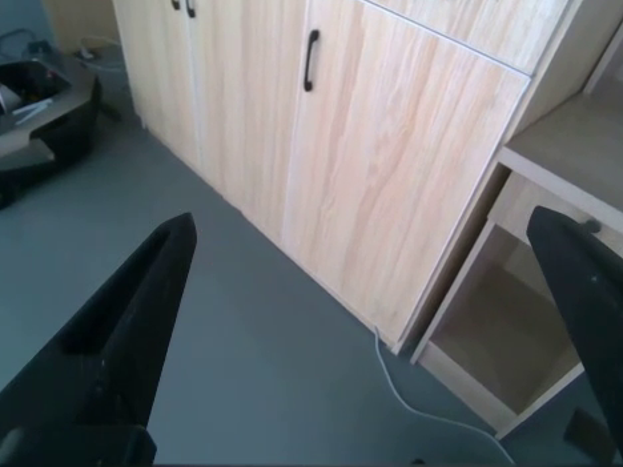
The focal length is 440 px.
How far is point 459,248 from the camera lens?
2.736 feet

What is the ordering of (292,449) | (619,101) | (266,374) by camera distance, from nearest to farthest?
(619,101) → (292,449) → (266,374)

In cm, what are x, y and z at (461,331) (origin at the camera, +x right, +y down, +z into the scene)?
(35.6, 23.6, 104.5)

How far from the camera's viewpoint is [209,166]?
1.295m

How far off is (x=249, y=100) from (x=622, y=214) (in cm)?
76.4

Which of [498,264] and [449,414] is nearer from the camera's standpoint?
[449,414]

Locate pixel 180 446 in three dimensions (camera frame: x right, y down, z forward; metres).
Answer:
(-0.272, 0.441, 0.908)

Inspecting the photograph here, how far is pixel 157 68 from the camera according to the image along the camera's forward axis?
1.249 metres

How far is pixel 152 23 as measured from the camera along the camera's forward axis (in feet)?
3.817

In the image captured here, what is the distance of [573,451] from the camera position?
3.215ft

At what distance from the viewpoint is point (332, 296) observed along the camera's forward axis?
1187mm

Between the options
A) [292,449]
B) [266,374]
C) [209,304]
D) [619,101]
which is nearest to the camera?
[619,101]

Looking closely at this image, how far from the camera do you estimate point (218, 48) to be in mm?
1016

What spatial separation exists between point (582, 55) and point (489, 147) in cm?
20.1

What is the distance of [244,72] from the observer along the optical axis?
99.3 centimetres

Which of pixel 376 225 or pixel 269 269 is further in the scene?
pixel 269 269

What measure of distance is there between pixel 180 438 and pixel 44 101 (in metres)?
0.995

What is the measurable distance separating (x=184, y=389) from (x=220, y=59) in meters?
0.754

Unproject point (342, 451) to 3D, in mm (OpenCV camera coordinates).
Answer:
(66, 468, 935)

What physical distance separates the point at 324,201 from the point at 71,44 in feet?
4.469

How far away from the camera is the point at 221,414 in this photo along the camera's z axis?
37.74 inches

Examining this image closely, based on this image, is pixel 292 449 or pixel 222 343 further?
pixel 222 343

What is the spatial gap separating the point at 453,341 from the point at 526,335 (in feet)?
0.614
